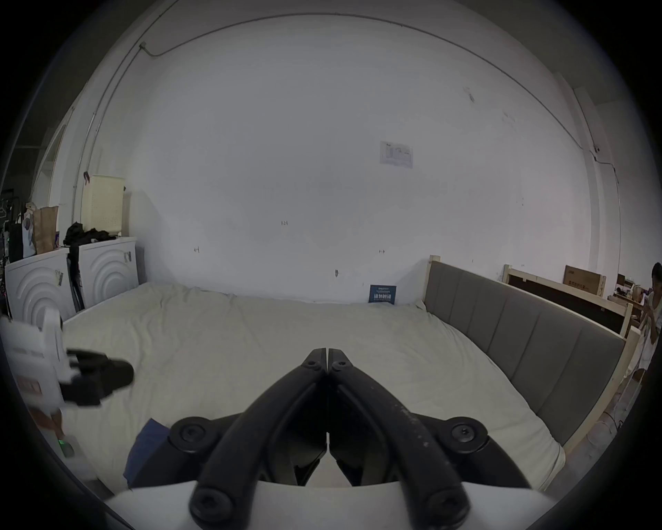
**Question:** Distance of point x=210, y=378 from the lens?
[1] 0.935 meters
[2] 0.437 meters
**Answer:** 2

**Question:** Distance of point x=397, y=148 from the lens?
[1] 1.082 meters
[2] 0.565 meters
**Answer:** 1

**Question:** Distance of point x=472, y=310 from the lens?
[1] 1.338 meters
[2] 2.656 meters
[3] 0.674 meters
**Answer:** 3

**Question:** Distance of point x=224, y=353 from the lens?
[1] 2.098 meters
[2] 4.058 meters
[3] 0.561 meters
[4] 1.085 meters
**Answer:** 3

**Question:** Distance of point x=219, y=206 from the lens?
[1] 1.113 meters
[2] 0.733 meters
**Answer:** 1

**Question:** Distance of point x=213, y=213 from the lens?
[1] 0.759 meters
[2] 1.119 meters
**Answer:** 2

